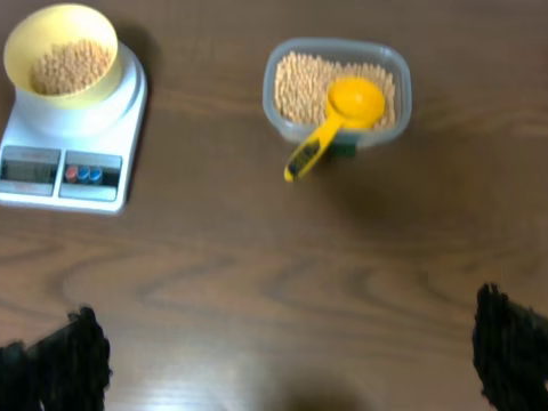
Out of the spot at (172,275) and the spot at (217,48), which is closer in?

The spot at (172,275) is closer to the camera.

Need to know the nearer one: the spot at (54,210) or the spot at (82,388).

The closer one is the spot at (82,388).

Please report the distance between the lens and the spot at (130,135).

Around 43.5 cm.

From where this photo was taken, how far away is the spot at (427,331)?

39.6 cm from the camera.

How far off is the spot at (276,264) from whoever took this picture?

Around 41.6 cm.

